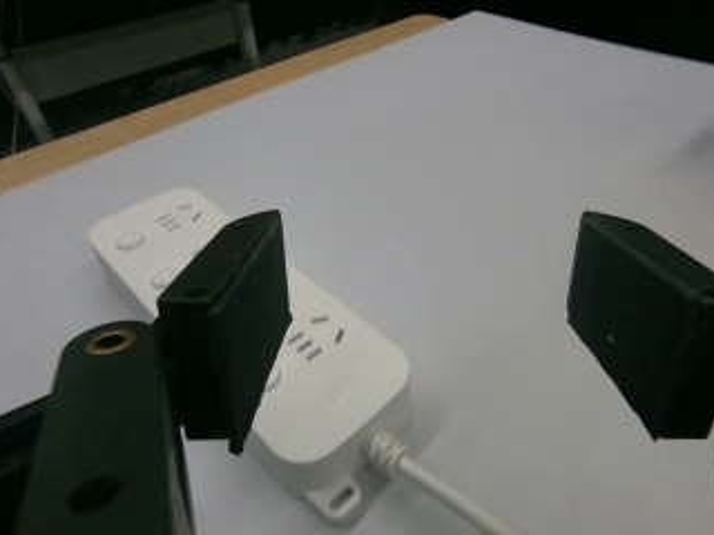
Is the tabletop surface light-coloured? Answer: Yes, the tabletop surface is light-coloured.
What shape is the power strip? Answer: A long rounded rectangle
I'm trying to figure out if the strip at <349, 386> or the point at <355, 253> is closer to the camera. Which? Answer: the strip at <349, 386>
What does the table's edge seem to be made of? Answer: Wood
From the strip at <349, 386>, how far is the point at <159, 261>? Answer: 0.128m
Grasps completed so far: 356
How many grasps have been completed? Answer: 356 grasps
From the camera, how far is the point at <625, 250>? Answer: 0.087m
